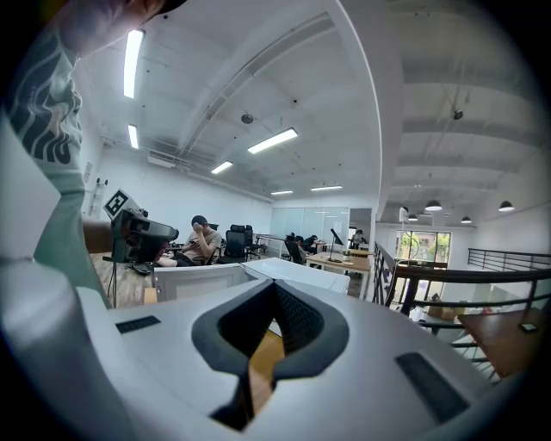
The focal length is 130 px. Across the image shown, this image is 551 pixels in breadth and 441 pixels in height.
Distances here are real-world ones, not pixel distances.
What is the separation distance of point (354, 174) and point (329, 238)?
8.808 ft

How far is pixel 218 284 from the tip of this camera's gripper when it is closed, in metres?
0.495

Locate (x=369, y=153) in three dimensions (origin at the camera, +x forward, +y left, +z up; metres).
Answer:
(3.085, -2.683, 1.879)

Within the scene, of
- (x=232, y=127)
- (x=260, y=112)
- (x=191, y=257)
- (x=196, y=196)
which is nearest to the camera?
(x=191, y=257)

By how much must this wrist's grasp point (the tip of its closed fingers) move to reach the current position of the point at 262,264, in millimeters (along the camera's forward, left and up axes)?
(478, 63, -163)

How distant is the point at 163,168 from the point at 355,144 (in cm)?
610.6

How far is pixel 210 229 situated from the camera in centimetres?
160.6

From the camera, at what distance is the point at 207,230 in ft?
5.152

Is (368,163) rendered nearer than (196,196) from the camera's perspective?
Yes

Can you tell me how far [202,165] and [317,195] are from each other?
4.697 meters

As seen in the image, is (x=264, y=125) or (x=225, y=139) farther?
(x=225, y=139)

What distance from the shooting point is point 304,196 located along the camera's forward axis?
5759mm

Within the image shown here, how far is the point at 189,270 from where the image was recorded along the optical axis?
396 mm

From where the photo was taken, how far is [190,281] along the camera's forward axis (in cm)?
39.4

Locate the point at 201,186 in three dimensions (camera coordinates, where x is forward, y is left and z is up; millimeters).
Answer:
(4554, 2941, 1240)

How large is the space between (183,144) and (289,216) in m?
4.931

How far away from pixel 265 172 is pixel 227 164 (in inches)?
93.57

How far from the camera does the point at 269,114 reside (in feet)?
7.798

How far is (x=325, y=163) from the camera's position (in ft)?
13.703

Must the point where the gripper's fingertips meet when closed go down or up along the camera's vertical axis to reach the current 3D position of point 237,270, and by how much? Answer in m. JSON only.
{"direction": "down", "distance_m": 0.180}

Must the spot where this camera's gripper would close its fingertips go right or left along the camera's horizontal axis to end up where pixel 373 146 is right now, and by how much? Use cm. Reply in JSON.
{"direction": "right", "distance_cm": 255.2}

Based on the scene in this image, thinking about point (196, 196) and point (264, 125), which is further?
point (196, 196)

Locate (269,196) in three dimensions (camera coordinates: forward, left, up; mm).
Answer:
(6433, 403, 1085)

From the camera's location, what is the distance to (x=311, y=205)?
5.537 meters

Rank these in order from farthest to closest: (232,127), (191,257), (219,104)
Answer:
(232,127) > (219,104) > (191,257)

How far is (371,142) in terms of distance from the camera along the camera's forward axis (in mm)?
2612

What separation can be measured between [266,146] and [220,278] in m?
2.539
